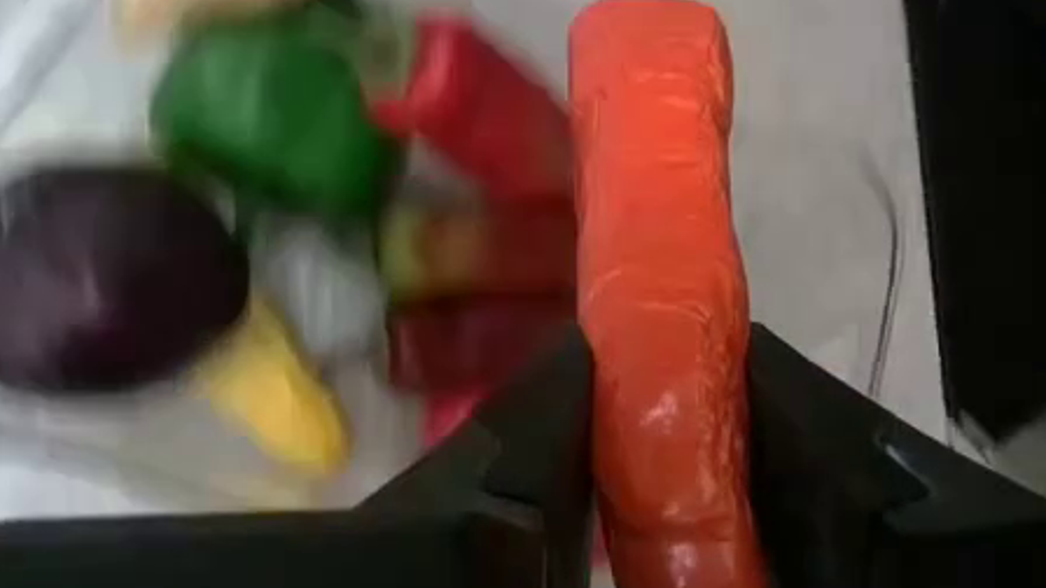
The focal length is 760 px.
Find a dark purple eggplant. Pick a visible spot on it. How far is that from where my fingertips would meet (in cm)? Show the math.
Where the fingertips would meet: pixel (661, 361), depth ~ 11.0 cm
Dark purple eggplant: pixel (82, 269), depth ~ 18.2 cm
Ahead = object depth - fingertip depth = 18.2 - 11.0 = 7.2 cm
Right of the fingertips ~ -13.3 cm
Down from the fingertips ~ -0.9 cm
Distance = sqrt(ahead**2 + right**2 + down**2) = sqrt(7.2**2 + (-13.3)**2 + (-0.9)**2) = 15.2 cm
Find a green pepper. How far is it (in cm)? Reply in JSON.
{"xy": [269, 106], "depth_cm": 21.7}
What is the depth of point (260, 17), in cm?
21.5
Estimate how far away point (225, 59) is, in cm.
21.6
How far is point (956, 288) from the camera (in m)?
0.437
